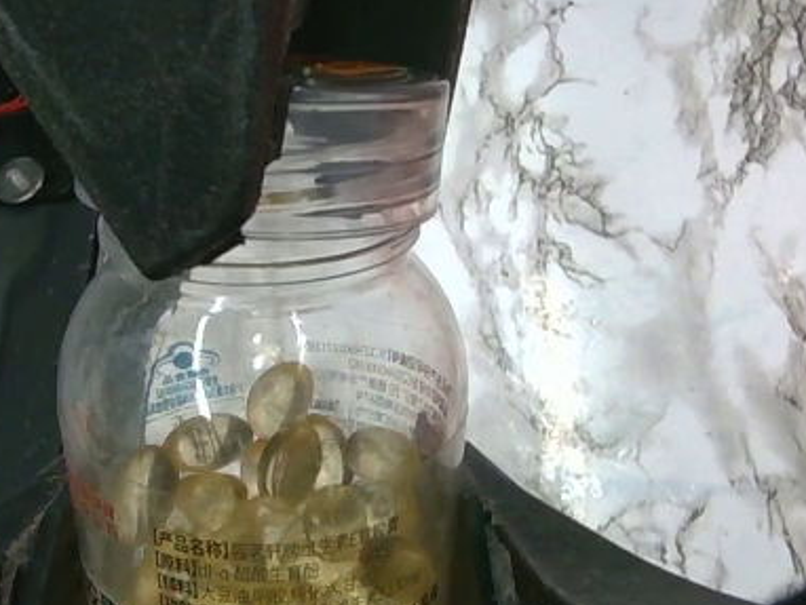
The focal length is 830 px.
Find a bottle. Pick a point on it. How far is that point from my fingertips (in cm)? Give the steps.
Where the fingertips would meet: at (277, 445), depth ≈ 14.9 cm
Bottle: at (260, 405), depth ≈ 8.5 cm
Forward = object depth − fingertip depth = 8.5 − 14.9 = -6.4 cm
Right of the fingertips ≈ 0.1 cm
Down from the fingertips ≈ -1.2 cm
Straight-line distance = √(forward² + right² + down²) = √((-6.4)² + 0.1² + (-1.2)²) = 6.5 cm
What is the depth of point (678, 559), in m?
0.323
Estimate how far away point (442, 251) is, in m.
0.399
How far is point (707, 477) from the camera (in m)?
0.333
